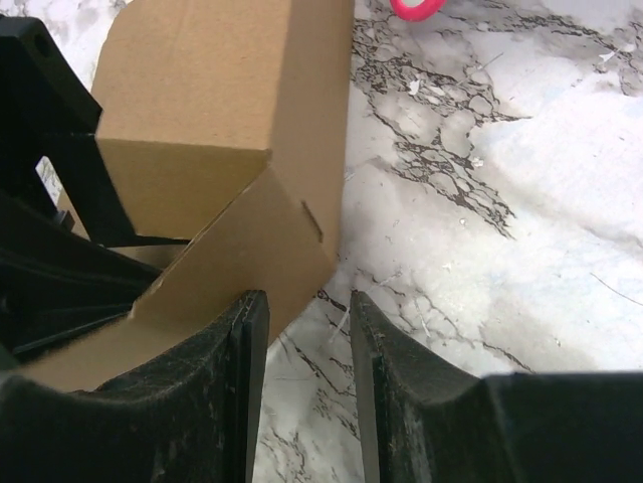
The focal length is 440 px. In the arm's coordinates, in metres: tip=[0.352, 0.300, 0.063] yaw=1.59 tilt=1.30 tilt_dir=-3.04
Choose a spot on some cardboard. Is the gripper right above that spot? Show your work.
Cardboard: pixel (221, 85)
Where the gripper would land: (345, 329)
Offset right in the image ≈ -0.007 m
Offset up in the image ≈ 0.049 m
Image right, in the arm's axes = (cos(yaw), sin(yaw)) = (cos(1.59), sin(1.59)) = (-0.019, 1.000)
Image up, in the arm's axes = (-sin(yaw), cos(yaw)) = (-1.000, -0.019)
Move = offset right · image right + offset up · image up = -0.007 · (-0.019, 1.000) + 0.049 · (-1.000, -0.019) = (-0.049, -0.008) m
Goal = tip + move = (0.352, 0.300) + (-0.049, -0.008) = (0.303, 0.292) m
Length of the move = √((-0.049)² + (-0.008)²) = 0.050 m
Lined up (within 0.02 m)? 0.050 ≥ 0.02, so no
